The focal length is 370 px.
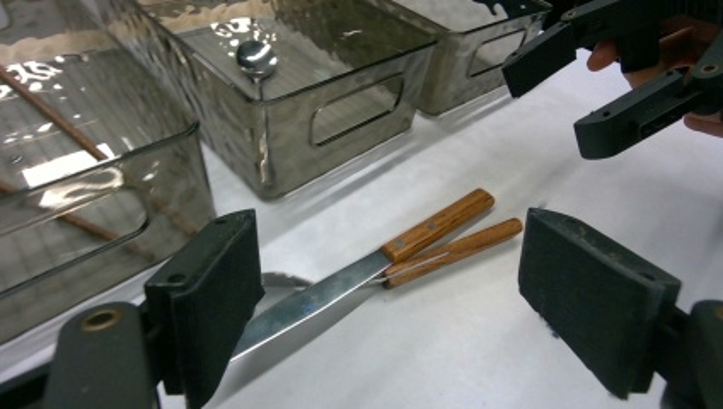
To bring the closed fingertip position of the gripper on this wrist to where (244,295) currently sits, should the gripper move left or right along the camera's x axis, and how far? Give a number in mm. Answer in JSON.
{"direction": "left", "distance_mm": 37}

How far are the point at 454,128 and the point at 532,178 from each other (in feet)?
0.257

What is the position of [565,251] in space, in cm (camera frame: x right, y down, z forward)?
(4.5, 1.0, 8.1)

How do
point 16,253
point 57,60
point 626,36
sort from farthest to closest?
point 57,60
point 626,36
point 16,253

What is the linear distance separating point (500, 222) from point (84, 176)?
0.235 m

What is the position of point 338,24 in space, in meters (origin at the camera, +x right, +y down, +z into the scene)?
(-0.021, -0.167, 0.342)

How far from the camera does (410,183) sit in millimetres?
272

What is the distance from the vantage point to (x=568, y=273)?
81 mm

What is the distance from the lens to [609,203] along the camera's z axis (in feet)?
0.927

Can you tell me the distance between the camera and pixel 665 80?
146 mm

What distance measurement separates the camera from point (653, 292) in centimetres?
6.3

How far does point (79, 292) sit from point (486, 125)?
0.318m

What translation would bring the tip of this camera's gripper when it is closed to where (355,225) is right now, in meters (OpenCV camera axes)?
(-0.013, 0.006, 0.125)

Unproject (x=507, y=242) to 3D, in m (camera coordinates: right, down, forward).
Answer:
(0.096, 0.025, 0.244)

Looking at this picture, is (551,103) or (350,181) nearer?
(350,181)

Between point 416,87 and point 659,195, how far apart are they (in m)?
0.216

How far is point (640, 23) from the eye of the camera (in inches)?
7.50

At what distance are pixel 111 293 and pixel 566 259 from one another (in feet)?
0.681

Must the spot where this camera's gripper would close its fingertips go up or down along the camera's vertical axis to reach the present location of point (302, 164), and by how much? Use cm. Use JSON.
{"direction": "up", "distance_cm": 3.3}

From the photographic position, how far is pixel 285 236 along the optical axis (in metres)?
0.227

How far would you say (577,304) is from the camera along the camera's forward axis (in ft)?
0.260

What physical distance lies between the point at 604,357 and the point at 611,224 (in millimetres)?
236

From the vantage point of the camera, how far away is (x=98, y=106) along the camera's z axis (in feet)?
0.938

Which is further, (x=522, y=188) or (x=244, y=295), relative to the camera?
(x=522, y=188)

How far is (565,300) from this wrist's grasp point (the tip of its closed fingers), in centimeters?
5.0

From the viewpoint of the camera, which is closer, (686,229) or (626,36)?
(626,36)

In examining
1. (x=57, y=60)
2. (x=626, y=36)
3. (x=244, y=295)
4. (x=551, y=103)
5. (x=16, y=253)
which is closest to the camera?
(x=244, y=295)
